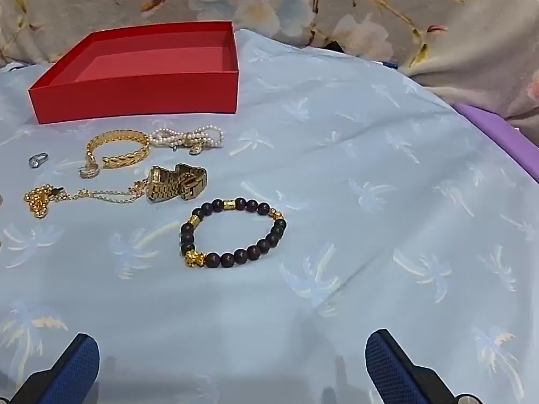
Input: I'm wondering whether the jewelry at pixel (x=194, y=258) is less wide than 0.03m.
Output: no
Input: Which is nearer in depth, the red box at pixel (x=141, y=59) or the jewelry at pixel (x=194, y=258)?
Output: The jewelry.
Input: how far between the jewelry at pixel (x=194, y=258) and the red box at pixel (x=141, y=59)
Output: About 0.420m, straight-line.
